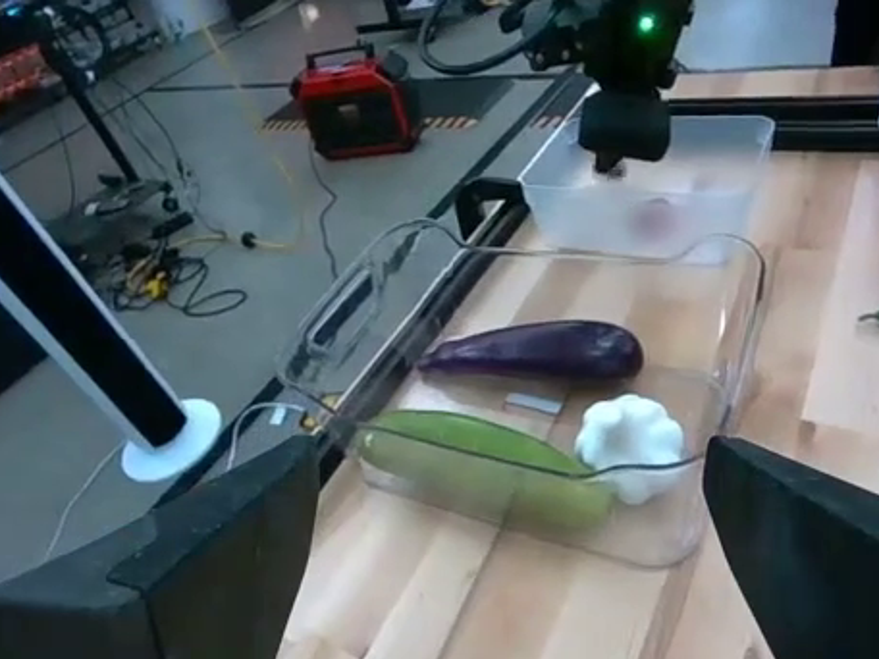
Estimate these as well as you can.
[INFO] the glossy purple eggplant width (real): 4 cm.
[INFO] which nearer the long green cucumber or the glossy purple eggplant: The long green cucumber.
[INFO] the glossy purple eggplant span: 16 cm.
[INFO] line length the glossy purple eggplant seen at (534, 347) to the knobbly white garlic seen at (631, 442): 11 cm.
